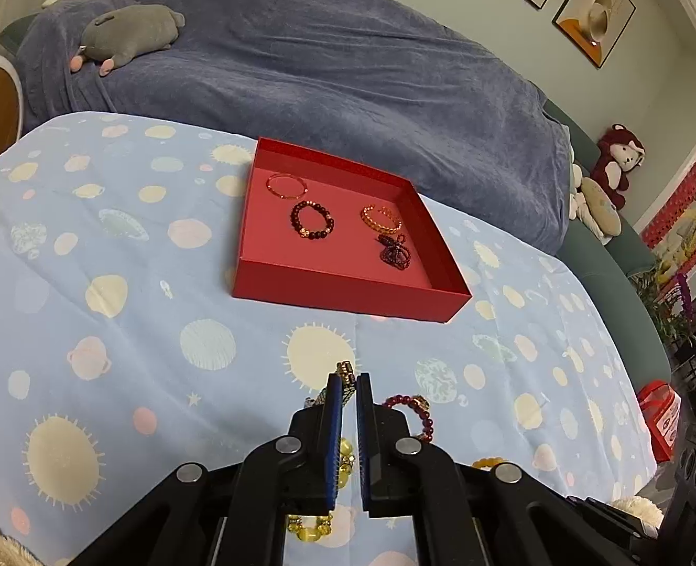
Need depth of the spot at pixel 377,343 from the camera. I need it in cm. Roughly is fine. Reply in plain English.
Around 30 cm.
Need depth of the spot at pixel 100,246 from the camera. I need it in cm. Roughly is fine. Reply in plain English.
Around 24 cm.
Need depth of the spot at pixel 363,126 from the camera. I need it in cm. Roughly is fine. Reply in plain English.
Around 90 cm.
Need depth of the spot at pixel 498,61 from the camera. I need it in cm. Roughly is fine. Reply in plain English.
Around 126 cm.
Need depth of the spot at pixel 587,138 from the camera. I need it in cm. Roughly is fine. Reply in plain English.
Around 156 cm.
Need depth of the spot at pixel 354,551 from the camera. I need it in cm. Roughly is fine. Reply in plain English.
Around 17 cm.
